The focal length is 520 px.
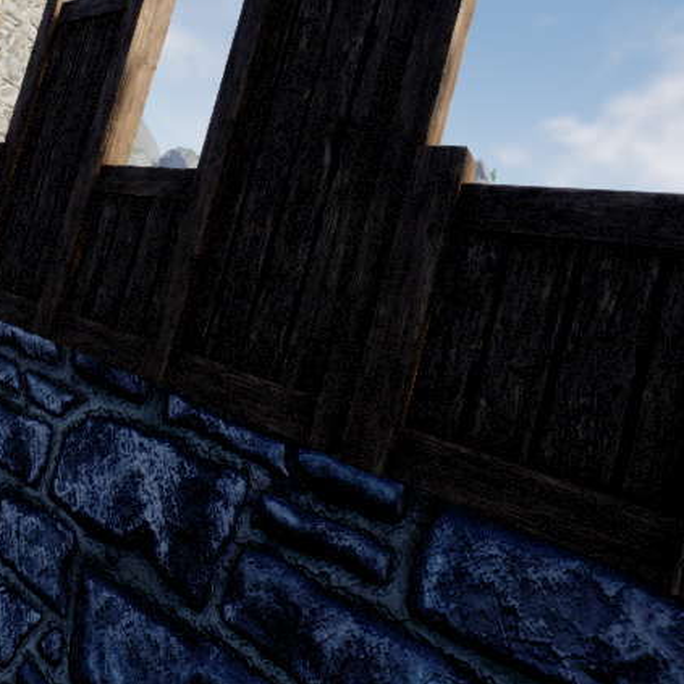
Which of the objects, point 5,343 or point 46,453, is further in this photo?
point 5,343

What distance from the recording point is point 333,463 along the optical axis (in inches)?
74.9

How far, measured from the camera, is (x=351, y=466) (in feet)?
6.13

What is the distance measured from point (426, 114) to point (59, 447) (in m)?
2.38

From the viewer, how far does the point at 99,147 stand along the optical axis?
8.84 feet

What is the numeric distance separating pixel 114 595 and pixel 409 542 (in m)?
1.45

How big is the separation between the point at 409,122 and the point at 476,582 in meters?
1.53

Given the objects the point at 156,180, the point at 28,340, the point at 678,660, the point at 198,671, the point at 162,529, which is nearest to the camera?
the point at 678,660

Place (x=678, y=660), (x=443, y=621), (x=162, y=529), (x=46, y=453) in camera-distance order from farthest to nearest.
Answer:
(x=46, y=453)
(x=162, y=529)
(x=443, y=621)
(x=678, y=660)

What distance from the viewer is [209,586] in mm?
2079

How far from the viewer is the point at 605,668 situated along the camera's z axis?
1.47 metres

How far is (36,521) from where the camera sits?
2632 mm

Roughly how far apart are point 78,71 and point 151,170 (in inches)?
45.5

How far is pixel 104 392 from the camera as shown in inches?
99.6

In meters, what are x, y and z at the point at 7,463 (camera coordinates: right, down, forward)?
(-1.90, 0.68, 2.83)

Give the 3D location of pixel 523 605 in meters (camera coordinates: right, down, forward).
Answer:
(0.51, 0.74, 1.58)

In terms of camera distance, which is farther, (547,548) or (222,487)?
(222,487)

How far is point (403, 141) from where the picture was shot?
6.03 feet

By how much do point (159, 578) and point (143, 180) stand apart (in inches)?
73.5

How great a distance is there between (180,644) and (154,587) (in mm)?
246

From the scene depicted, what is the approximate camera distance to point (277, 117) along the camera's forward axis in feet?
7.17

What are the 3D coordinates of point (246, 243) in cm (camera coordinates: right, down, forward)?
(-42, -43, 217)

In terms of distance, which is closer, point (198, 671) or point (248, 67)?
point (198, 671)
